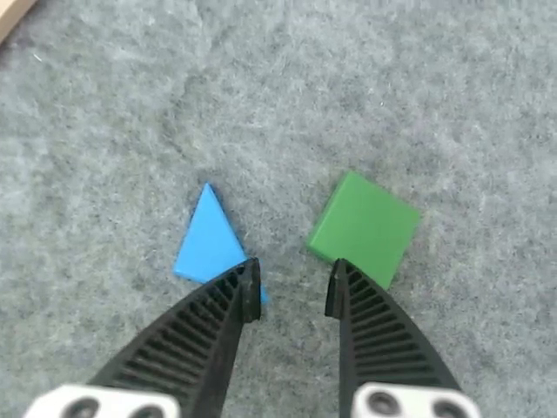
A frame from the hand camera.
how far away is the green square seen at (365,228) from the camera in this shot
153 mm
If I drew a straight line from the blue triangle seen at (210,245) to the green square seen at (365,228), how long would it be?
60 mm
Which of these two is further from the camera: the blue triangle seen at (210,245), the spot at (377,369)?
The blue triangle seen at (210,245)
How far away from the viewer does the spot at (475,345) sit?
168 mm
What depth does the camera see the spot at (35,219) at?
134 mm
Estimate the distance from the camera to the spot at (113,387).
77 mm
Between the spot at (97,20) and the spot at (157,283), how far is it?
102 mm
